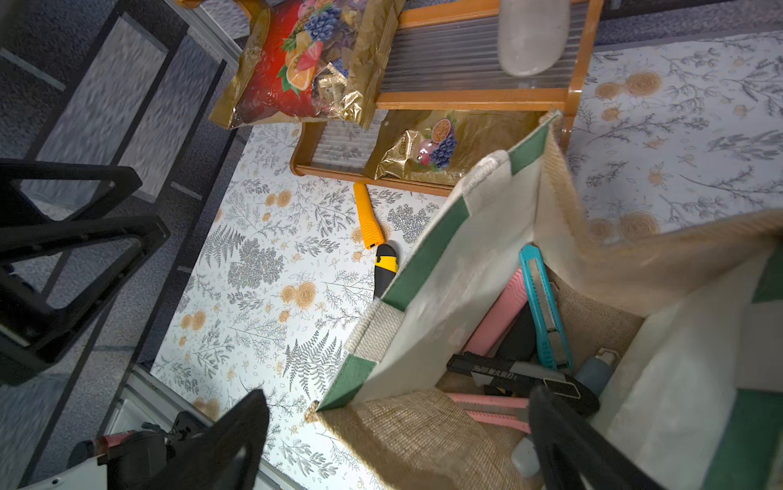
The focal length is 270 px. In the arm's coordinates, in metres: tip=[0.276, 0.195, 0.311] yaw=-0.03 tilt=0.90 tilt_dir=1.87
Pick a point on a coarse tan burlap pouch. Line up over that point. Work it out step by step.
Coarse tan burlap pouch: pixel (384, 407)
Spot straight below the gripper: (481, 375)
Gap right in the picture ≈ -0.063 m
Gap up in the picture ≈ -0.019 m
Picture right, in the arm's axes = (cos(yaw), sin(yaw)) = (cos(-0.03), sin(-0.03)) = (1.000, -0.030)
Picture up, in the arm's axes = (-sin(yaw), cos(yaw)) = (0.030, 1.000)
Move = gap right * picture right + gap up * picture up = -0.063 * (1.000, -0.030) + (-0.019) * (0.030, 1.000) = (-0.064, -0.017) m
Target = tip + move = (0.276, 0.195) + (-0.064, -0.017) = (0.212, 0.178) m
Length of the move = sqrt((-0.064)^2 + (-0.017)^2) = 0.066 m
Lined up before moving (within 0.02 m)? 0.066 >= 0.02, so no
